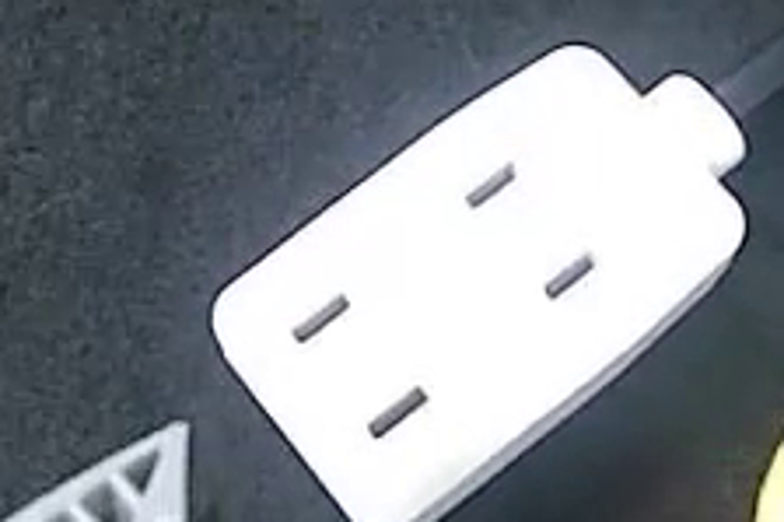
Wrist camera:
Measured side to side, is the socket near column 481, row 289 larger than 2 centimetres? (Y/N)
Y
What's the depth of the socket near column 481, row 289 in this frame?
~15.6 centimetres
The socket near column 481, row 289: how long?
~5.5 centimetres
